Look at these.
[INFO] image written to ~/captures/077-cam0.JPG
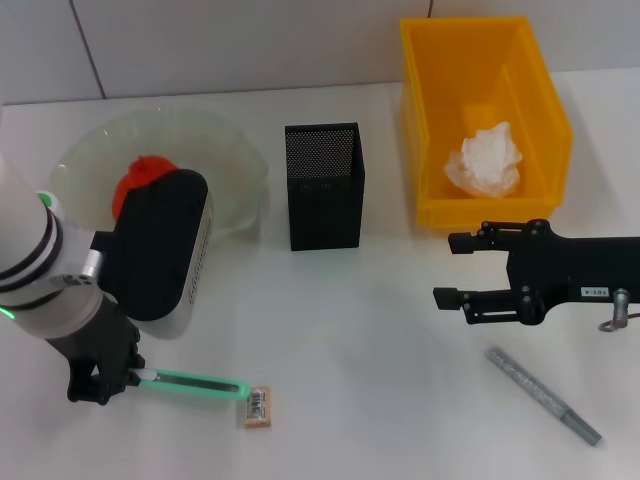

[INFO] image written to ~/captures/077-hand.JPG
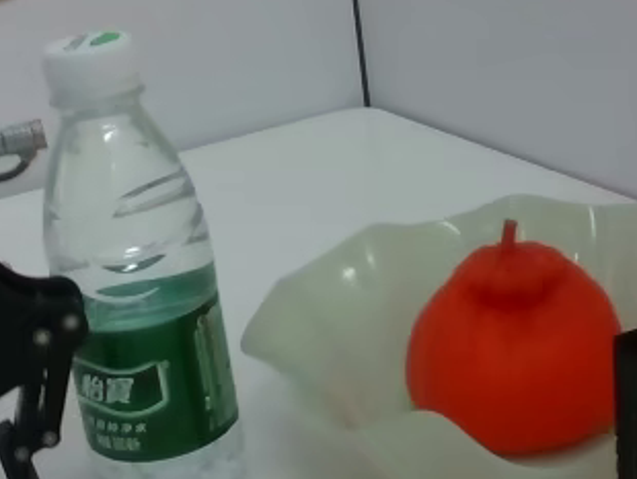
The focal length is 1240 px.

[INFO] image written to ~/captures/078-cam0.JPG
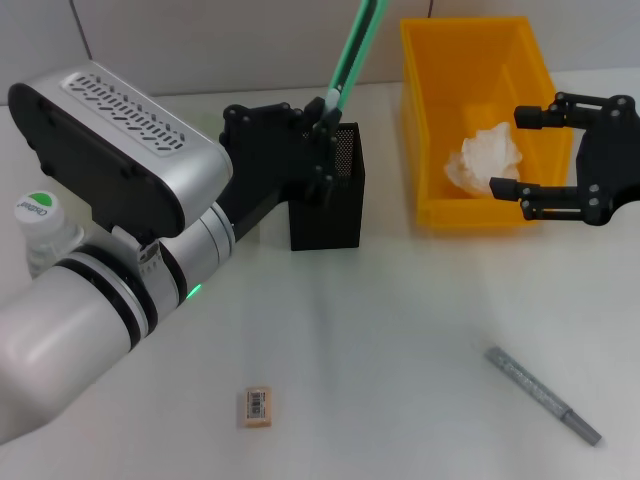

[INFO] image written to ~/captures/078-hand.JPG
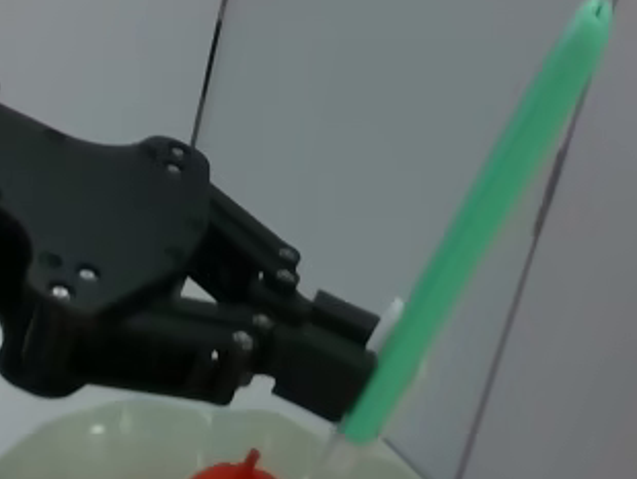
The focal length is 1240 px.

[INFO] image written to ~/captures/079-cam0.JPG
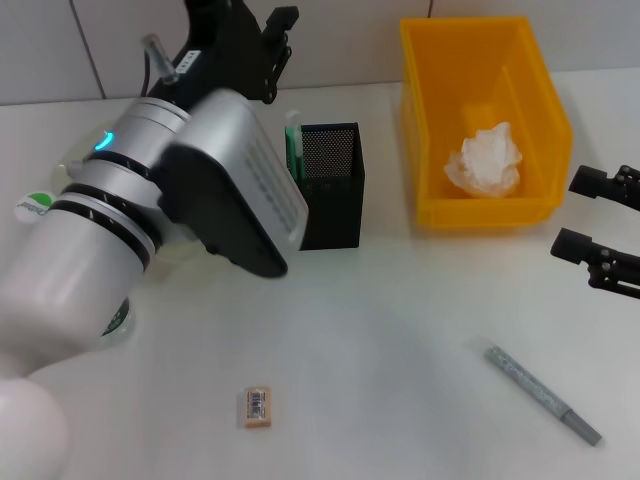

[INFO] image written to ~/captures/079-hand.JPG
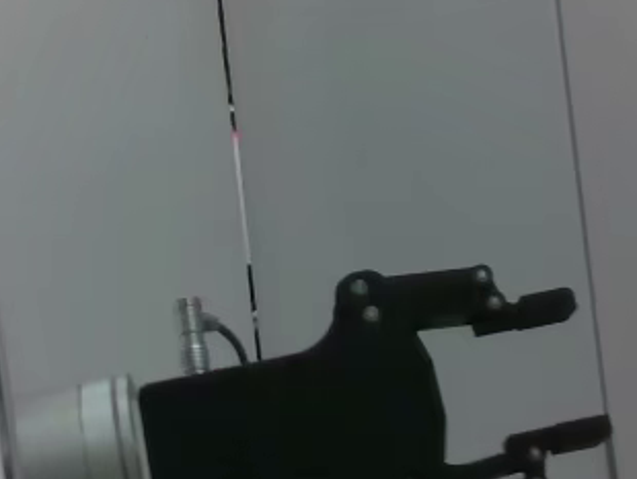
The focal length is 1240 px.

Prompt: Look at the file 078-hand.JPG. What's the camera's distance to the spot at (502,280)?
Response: 67.7 cm.

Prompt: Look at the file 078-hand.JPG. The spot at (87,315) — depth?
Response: 30.0 cm.

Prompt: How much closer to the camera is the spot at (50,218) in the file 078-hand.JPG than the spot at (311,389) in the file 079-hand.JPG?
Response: 7.5 cm.

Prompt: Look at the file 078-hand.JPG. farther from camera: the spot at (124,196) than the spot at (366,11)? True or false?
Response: False.

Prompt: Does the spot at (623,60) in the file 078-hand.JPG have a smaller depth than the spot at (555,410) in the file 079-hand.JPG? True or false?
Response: True.

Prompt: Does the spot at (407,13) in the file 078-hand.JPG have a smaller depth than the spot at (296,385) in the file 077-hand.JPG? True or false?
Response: False.

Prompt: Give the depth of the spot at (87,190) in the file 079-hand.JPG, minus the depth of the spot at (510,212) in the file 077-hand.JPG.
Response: 43.3 cm.

